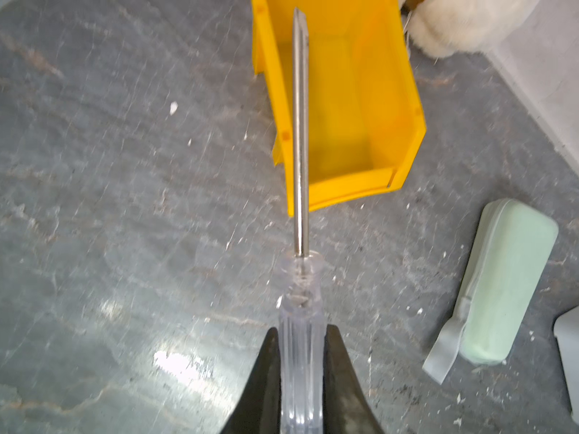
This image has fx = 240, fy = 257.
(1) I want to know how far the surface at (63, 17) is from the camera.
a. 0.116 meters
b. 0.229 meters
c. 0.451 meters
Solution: b.
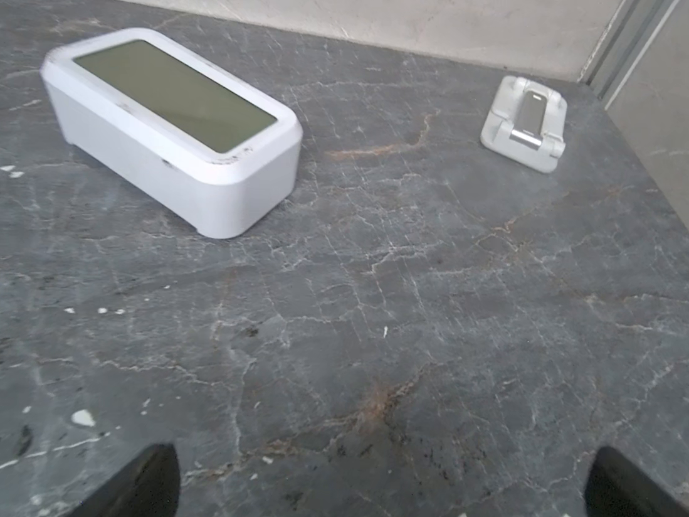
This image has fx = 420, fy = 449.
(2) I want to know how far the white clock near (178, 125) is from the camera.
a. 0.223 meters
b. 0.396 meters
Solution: a.
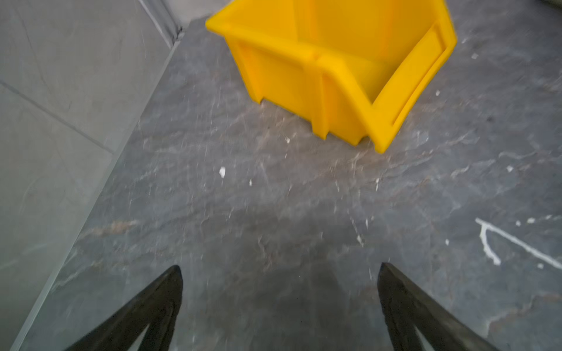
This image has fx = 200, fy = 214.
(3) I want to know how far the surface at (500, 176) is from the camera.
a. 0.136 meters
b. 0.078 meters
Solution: a.
